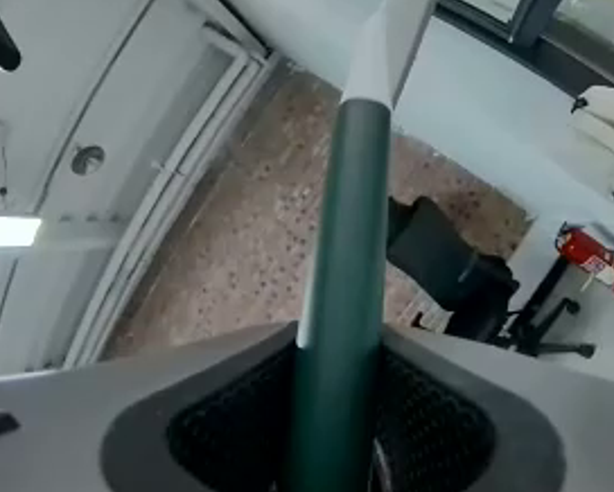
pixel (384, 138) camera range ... 0.1 m.
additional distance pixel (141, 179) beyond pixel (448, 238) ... 0.9 m.
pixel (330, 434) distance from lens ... 0.1 m.
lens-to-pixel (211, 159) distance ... 2.6 m.
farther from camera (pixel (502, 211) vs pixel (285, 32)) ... Pixel (502, 211).
